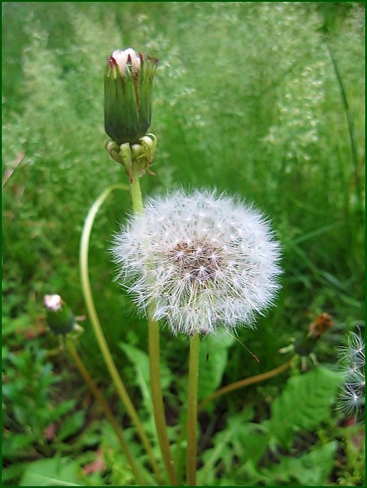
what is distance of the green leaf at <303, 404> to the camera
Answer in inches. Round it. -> 11 in
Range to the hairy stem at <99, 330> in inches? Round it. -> 9 in
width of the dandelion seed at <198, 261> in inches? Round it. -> 2 in
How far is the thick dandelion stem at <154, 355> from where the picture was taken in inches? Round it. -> 8 in
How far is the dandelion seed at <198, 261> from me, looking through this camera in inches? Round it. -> 8 in
